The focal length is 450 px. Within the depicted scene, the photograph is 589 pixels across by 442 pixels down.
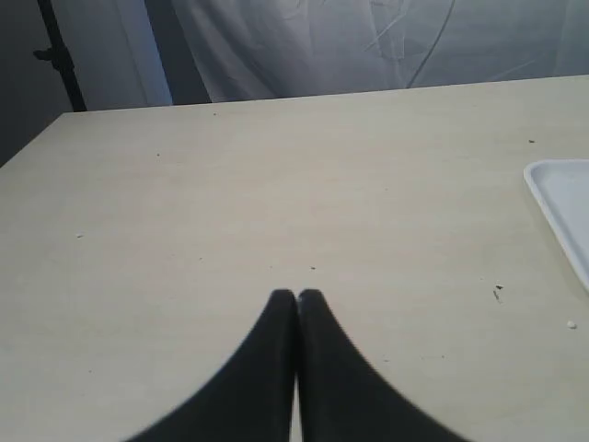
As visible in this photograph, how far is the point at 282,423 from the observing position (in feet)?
0.21

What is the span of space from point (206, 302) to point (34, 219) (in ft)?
0.78

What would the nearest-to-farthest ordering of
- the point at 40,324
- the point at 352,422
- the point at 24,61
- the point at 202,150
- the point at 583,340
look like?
the point at 352,422
the point at 583,340
the point at 40,324
the point at 202,150
the point at 24,61

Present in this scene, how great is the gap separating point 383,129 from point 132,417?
410 millimetres

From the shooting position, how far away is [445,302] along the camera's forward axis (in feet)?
1.07

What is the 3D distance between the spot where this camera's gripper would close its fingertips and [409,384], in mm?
190

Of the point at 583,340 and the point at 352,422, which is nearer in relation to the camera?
the point at 352,422

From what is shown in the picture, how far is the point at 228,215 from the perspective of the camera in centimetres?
44.1

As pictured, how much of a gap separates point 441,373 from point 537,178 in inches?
9.48

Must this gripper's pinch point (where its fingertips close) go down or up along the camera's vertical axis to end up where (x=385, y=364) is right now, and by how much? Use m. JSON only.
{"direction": "down", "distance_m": 0.073}

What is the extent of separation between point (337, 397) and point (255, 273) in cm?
30.4

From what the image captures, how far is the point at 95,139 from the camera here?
2.018ft

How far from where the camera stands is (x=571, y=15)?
0.69m

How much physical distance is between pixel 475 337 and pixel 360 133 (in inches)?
12.12

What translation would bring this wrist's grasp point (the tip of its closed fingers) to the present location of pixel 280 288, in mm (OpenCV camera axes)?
(-12, 37, 234)

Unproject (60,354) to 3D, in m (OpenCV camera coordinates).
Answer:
(-0.165, 0.109, 0.324)

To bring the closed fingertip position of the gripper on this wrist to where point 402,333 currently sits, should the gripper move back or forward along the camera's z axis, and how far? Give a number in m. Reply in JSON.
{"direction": "forward", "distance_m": 0.188}

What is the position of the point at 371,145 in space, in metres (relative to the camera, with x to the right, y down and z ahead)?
(0.091, -0.064, 0.526)

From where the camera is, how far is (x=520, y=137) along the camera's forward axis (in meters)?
0.51

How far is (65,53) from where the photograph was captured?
2.407ft

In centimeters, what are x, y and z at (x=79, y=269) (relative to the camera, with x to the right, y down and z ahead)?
(-18.6, 6.0, 39.8)

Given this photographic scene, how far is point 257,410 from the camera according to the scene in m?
0.07

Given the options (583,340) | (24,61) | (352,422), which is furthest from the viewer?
(24,61)

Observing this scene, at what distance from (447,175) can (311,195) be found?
0.14m

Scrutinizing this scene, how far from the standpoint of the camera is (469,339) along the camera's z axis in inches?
11.78

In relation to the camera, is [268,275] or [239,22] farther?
[239,22]

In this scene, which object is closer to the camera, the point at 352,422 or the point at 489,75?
the point at 352,422
